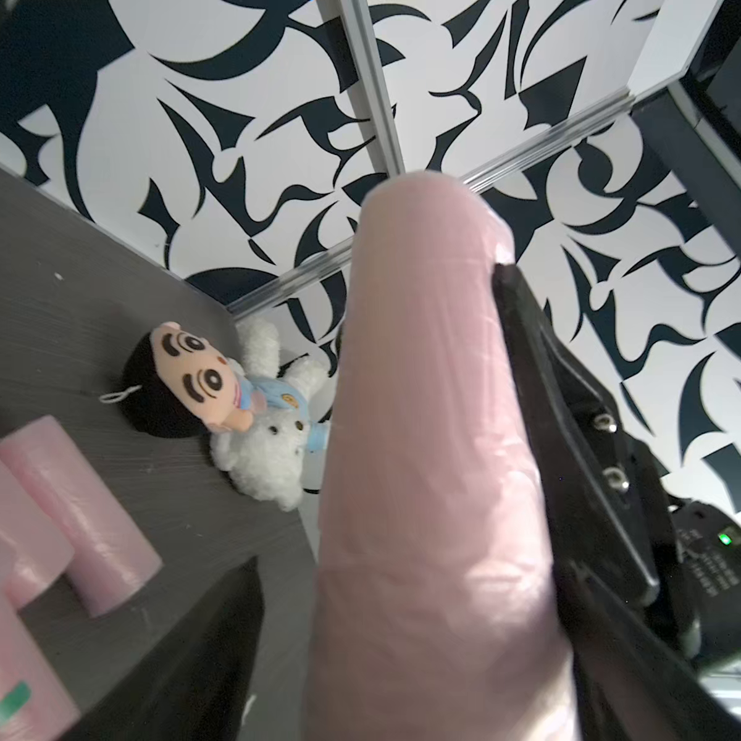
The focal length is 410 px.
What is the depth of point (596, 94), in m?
0.864
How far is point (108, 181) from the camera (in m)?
0.535
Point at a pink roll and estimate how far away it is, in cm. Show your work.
Location: (117, 562)
Edges: (29, 423), (131, 596)
Apparent span = √((131 − 29)² + (596 − 423)²) = 201 px
Physical span ≈ 13.8 cm
Depth = focal length × physical span ÷ apparent span = 410 × 13.8 ÷ 201 = 28.1 cm
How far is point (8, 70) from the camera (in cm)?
39.4
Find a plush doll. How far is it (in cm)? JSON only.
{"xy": [257, 454], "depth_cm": 55.8}
